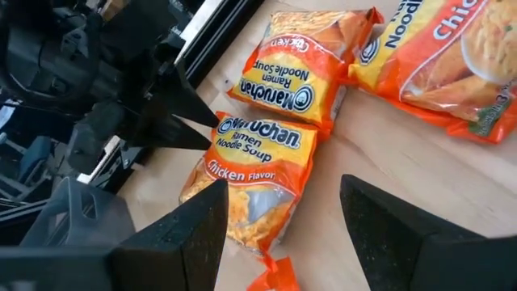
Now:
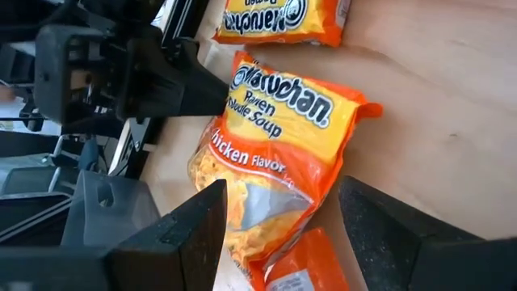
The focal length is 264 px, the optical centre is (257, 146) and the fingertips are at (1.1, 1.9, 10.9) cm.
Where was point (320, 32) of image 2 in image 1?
[318, 122]
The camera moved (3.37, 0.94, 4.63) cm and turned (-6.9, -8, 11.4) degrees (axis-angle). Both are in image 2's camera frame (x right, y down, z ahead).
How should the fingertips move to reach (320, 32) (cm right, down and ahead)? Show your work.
Match in image 1: (318, 122)
Lens distortion: small
Corrected for the turn = (318, 122) rotated by (6.9, 8, -11.4) degrees = (350, 72)
Disparity in y = 72 - 32 = 40 px
Pixels from centre = 72 - 146 = -74 px
Depth = (focal length × move down - pixels from centre × move ahead) / disparity = (264 × 0.94 - (-74) × 4.63) / 40 = (248.16 - (-342.62)) / 40 = 590.78 / 40 = 14.8 cm
Right of the camera = (x - centre x) × depth / focal length = (320 - 257) × 14.8 / 264 = 3.5 cm
Down from the camera = (y - centre y) × depth / focal length = (32 - 146) × 14.8 / 264 = -6.4 cm
Offset = (right, down, depth) - fingertips = (3.5, -6.4, 14.8) - (1.1, 1.9, 10.9) = (2.4, -8.3, 3.9) cm
Between the fingers? no
